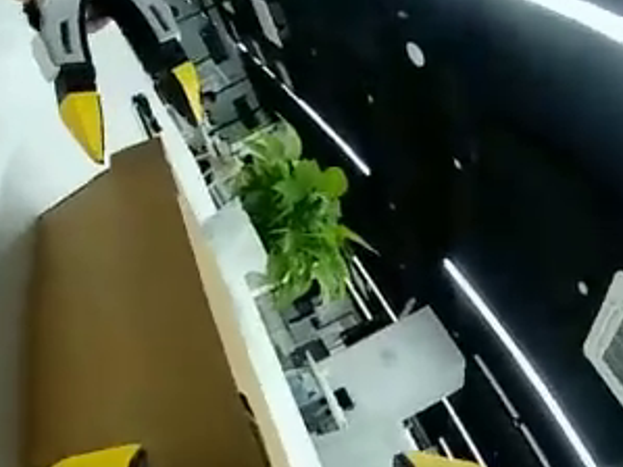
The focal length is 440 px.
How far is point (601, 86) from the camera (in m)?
1.551
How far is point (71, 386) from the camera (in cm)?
18.9
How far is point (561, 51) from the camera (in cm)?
170.0
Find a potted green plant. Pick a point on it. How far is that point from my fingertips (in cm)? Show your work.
Where the fingertips would meet: at (291, 436), depth ≈ 12.8 cm
Potted green plant: at (288, 192), depth ≈ 81.4 cm
Ahead = object depth - fingertip depth = 81.4 - 12.8 = 68.6 cm
Right of the fingertips ≈ 5.2 cm
Down from the fingertips ≈ -17.5 cm
Total distance = √(ahead² + right² + down²) = √(68.6² + 5.2² + (-17.5)²) = 71.0 cm
